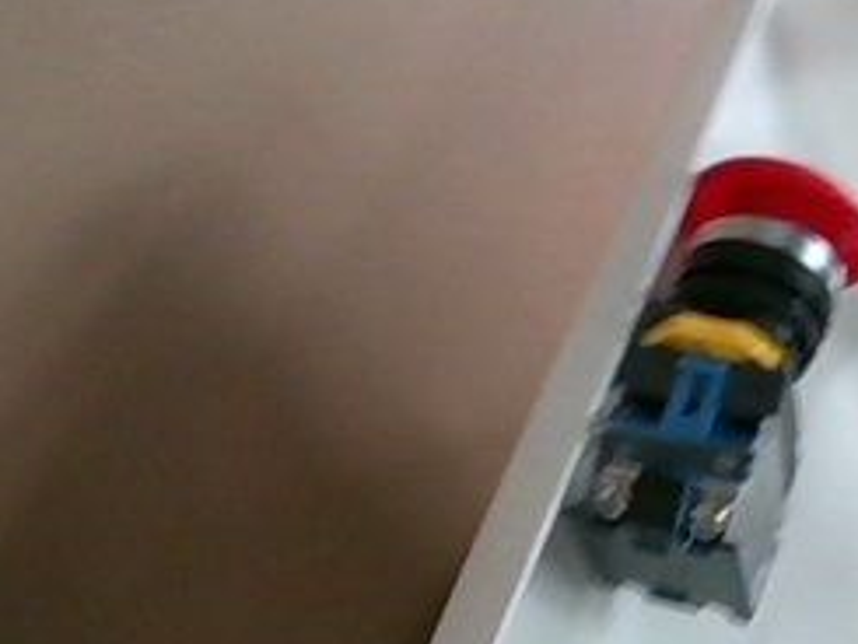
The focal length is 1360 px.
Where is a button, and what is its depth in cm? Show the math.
Position in the image: (712, 411)
Endpoints: (645, 592), (795, 166)
Span in the image = sqrt((795 - 645)^2 + (592 - 166)^2) = 452 px
True span ≈ 9.2 cm
Distance = focal length * true span / span in the image = 1360 * 9.2 / 452 = 27.7 cm
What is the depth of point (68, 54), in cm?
30.9
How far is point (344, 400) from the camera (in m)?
0.406
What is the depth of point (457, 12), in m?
0.427
